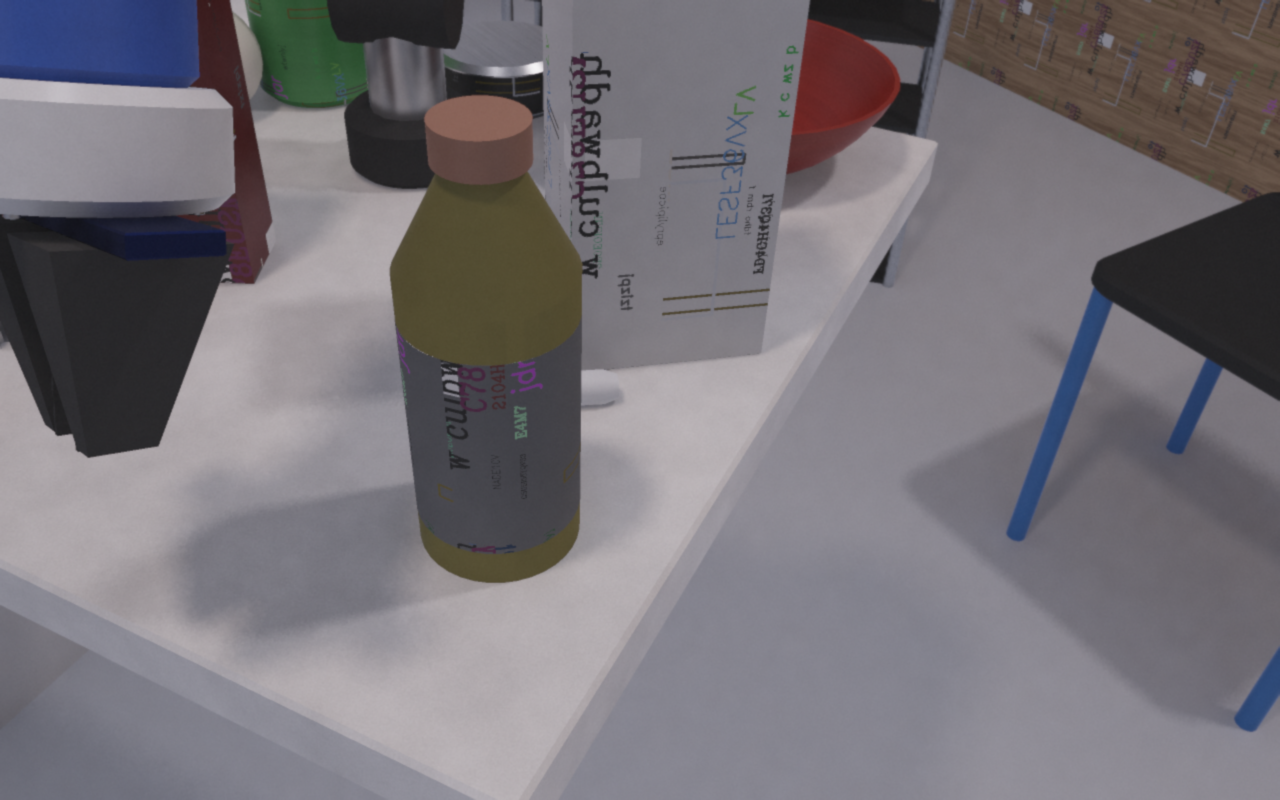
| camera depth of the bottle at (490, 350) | 0.322 m |
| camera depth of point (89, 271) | 0.250 m |
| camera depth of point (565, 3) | 0.394 m |
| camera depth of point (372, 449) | 0.437 m |
